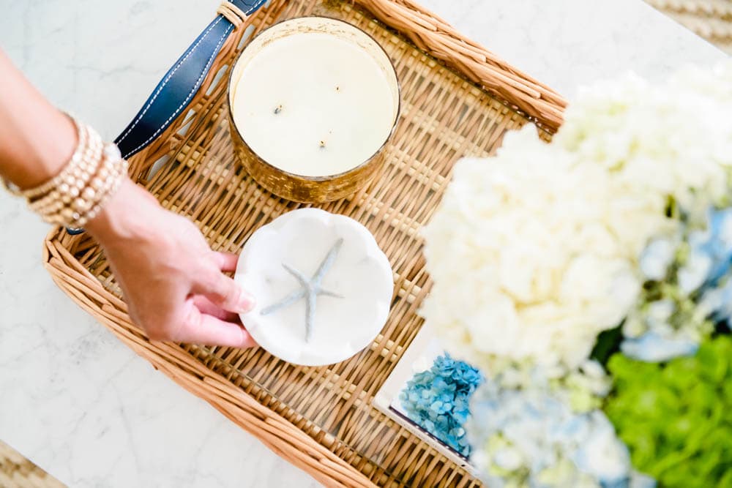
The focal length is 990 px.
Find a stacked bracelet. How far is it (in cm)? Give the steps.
Position in the image: (80, 182)
Endpoints: (46, 220), (113, 144)
Apparent size = √((113 − 46)² + (220 − 144)²) = 101 px
Physical size ≈ 6.4 cm
Depth = focal length × physical size ÷ apparent size = 990 × 6.4 ÷ 101 = 62.7 cm
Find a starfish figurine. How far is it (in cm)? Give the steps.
Position in the image: (308, 289)
Endpoints: (267, 314), (342, 238)
Apparent size = √((342 − 267)² + (314 − 238)²) = 107 px
Physical size ≈ 8.1 cm
Depth = focal length × physical size ÷ apparent size = 990 × 8.1 ÷ 107 = 74.9 cm
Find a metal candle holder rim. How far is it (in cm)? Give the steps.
Position in the image: (327, 176)
Endpoints: (228, 87), (397, 119)
Apparent size = √((397 − 228)² + (119 − 87)²) = 172 px
Physical size ≈ 12.9 cm
Depth = focal length × physical size ÷ apparent size = 990 × 12.9 ÷ 172 = 74.2 cm
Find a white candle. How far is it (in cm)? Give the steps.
Position in the image: (314, 96)
Endpoints: (232, 85), (397, 108)
Apparent size = √((397 − 232)² + (108 − 85)²) = 167 px
Physical size ≈ 12.8 cm
Depth = focal length × physical size ÷ apparent size = 990 × 12.8 ÷ 167 = 75.9 cm
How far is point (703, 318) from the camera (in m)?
0.518
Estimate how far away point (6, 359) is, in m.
0.867
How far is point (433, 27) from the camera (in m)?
0.802
